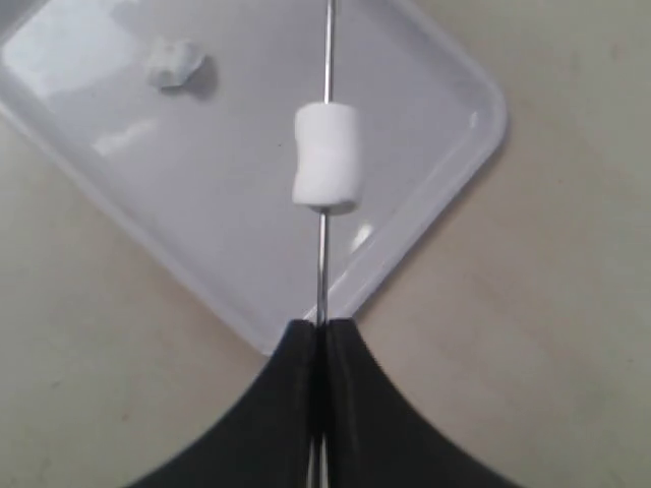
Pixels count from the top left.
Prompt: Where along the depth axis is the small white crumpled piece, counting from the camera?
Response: 27.1 cm

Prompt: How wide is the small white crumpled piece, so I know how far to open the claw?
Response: 3.0 cm

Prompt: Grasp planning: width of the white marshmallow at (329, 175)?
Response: 1.3 cm

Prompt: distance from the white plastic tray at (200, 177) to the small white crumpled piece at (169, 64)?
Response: 6.2 cm

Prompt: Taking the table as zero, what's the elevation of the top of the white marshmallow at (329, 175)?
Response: 17.7 cm

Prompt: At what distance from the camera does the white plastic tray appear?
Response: 27.6 cm

